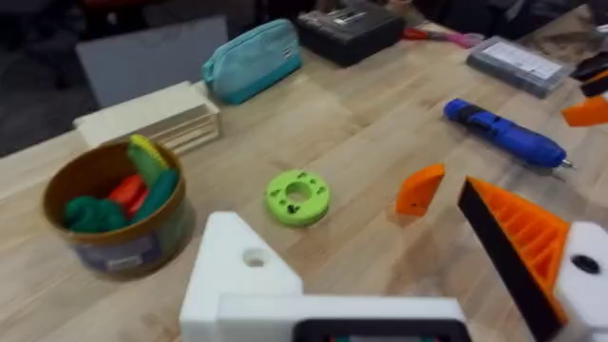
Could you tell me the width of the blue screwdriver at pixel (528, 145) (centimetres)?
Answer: around 4.5 centimetres
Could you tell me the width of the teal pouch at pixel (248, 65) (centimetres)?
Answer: around 10.6 centimetres
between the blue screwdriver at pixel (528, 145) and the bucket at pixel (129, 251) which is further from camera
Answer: the blue screwdriver
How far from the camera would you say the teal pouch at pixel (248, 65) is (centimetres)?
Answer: around 64.1 centimetres
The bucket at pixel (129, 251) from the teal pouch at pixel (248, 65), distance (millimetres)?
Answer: around 410 millimetres
